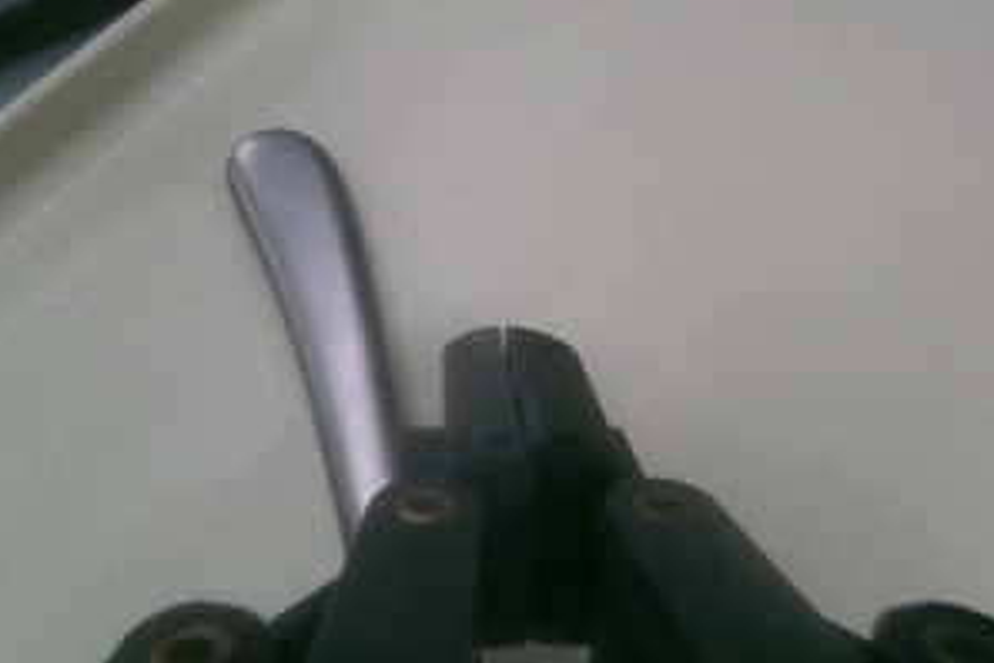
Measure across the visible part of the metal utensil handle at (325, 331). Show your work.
True span ≈ 1.5 cm
Edge pixels: (293, 342), (379, 314)
Span in pixels = sqrt((379 - 293)^2 + (342 - 314)^2) = 90 px
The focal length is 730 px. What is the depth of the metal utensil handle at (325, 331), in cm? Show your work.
Depth = focal length * true span / span in pixels = 730 * 1.5 / 90 = 12.2 cm
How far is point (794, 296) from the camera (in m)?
0.13
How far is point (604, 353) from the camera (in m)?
0.12
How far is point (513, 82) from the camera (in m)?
0.14
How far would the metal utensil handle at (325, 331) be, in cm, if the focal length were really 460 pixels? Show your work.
Depth = focal length * true span / span in pixels = 460 * 1.5 / 90 = 7.7 cm
